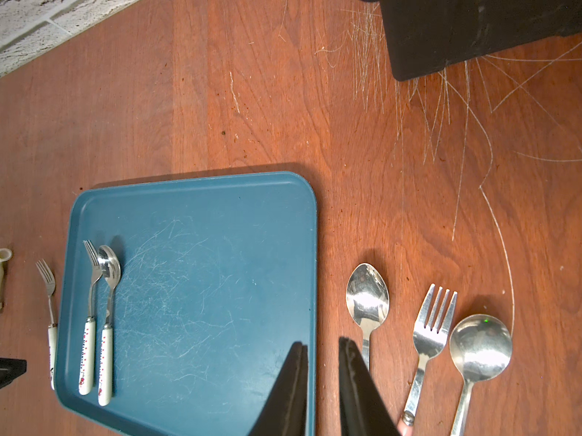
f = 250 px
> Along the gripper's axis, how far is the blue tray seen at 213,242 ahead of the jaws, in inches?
6 in.
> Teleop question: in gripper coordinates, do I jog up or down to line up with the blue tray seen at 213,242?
Down.
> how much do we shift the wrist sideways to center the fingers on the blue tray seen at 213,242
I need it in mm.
Left by 126 mm.
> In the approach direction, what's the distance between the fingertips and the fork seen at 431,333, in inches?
3 in.
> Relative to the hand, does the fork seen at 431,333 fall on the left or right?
Right.
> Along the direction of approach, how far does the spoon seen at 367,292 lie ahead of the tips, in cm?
9 cm.
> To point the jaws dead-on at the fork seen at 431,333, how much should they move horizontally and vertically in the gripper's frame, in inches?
Right by 3 in, down by 3 in.
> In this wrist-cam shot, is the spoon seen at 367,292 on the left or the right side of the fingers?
Right.
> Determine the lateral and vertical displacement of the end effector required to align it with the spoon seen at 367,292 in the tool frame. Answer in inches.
Right by 1 in, down by 2 in.
